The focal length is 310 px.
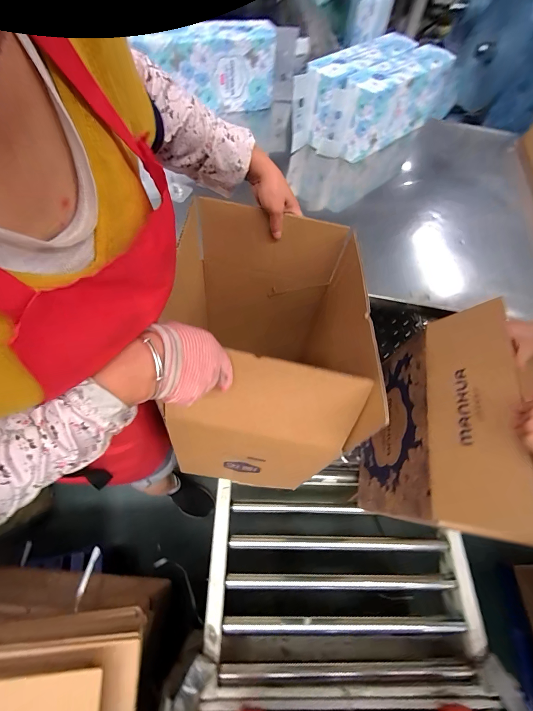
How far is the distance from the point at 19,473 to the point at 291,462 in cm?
36.7

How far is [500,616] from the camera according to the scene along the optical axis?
1.043 m

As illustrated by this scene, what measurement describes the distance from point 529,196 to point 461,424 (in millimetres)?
763

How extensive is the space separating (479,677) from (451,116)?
2497mm

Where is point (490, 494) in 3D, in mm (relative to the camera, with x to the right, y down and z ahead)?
(300, 185, 409)

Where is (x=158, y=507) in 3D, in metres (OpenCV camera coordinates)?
(-0.445, 0.626, 1.258)

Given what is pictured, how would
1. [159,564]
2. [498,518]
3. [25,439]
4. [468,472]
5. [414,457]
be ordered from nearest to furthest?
1. [25,439]
2. [498,518]
3. [468,472]
4. [414,457]
5. [159,564]

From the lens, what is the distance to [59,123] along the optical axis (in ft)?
0.619

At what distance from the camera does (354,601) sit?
1.142 meters

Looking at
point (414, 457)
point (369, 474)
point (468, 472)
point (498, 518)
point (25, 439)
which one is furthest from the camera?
point (369, 474)

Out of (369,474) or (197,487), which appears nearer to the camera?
(369,474)

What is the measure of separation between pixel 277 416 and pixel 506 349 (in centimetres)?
40.9

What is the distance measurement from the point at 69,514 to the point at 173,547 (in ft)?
1.319

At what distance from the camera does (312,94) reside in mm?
698

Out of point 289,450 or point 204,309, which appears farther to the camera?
point 204,309

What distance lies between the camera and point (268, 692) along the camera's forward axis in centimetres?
61.5

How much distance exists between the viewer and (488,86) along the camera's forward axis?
1.386 metres

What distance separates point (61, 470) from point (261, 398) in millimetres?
226

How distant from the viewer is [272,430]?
0.440 metres

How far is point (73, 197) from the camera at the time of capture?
21.6 centimetres

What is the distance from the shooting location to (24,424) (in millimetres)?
251

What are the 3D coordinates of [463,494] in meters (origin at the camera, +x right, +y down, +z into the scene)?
(0.282, 0.199, 0.437)

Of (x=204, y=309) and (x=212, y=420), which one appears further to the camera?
(x=204, y=309)
